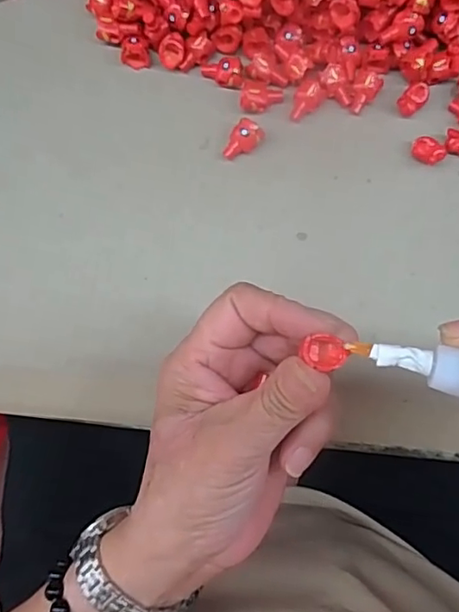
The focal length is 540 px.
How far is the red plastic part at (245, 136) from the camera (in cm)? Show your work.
Opposite edges: (253, 120), (228, 160)
True span: about 2.8 cm
Apparent span = sqrt((253 - 228)^2 + (160 - 120)^2) = 47 px
Distance from the camera = focal length * true span / apparent span = 540 * 2.8 / 47 = 32.2 cm
